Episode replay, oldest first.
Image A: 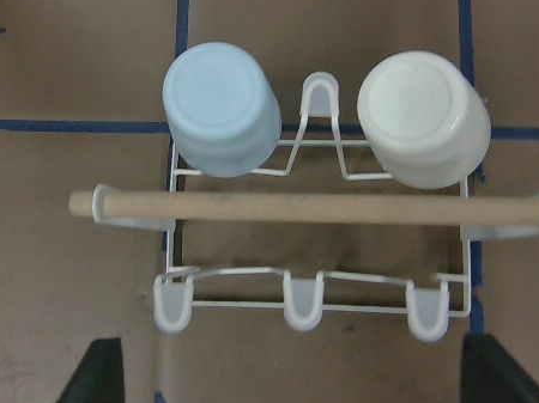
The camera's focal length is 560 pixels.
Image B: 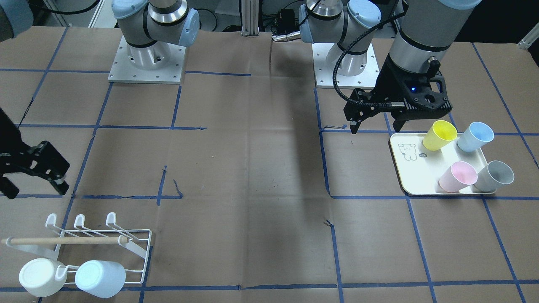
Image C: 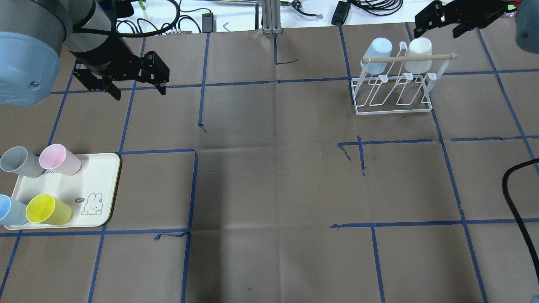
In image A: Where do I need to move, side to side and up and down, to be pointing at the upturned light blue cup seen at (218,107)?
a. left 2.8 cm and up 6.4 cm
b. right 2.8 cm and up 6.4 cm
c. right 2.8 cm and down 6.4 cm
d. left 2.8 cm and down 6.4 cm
a
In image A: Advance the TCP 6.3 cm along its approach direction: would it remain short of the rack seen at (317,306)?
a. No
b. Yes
b
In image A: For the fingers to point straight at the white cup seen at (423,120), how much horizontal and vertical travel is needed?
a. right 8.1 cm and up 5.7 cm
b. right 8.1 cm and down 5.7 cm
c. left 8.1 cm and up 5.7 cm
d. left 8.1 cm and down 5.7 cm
a
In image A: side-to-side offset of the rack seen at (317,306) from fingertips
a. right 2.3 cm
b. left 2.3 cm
a
